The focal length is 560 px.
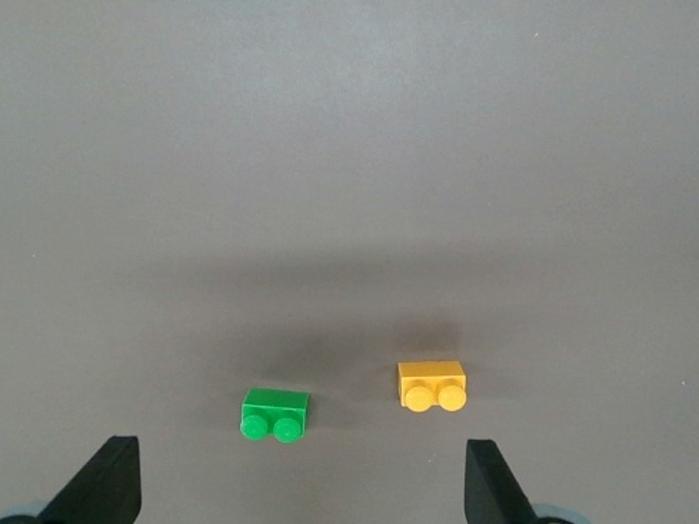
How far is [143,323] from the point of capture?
56.2 cm

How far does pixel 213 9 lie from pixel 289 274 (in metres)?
0.259

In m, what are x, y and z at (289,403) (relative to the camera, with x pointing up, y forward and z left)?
(-0.141, 0.555, 0.060)

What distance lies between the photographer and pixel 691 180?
0.533 metres

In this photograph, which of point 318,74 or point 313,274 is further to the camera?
point 313,274

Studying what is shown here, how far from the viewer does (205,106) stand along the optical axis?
0.516 m

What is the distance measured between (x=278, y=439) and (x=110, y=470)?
478 mm

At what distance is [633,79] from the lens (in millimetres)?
513

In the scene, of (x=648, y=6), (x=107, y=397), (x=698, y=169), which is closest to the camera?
(x=648, y=6)

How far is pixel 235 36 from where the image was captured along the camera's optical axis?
0.502 meters

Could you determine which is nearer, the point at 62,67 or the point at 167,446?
the point at 62,67

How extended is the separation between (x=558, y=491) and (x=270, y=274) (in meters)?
0.388

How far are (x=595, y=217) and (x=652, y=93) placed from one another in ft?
0.413

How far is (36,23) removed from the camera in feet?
1.634

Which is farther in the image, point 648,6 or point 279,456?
point 279,456

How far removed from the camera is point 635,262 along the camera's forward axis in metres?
0.551

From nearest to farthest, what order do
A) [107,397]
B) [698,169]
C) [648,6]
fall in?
1. [648,6]
2. [698,169]
3. [107,397]

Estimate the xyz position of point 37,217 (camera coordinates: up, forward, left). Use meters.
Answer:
(0.044, 0.538, 0.308)

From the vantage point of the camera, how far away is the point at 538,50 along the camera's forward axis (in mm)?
507

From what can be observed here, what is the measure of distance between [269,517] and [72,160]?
0.428 metres

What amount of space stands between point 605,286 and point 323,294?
281mm

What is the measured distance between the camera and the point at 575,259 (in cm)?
55.0

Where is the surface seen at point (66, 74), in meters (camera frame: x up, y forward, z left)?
(0.176, 0.508, 0.267)
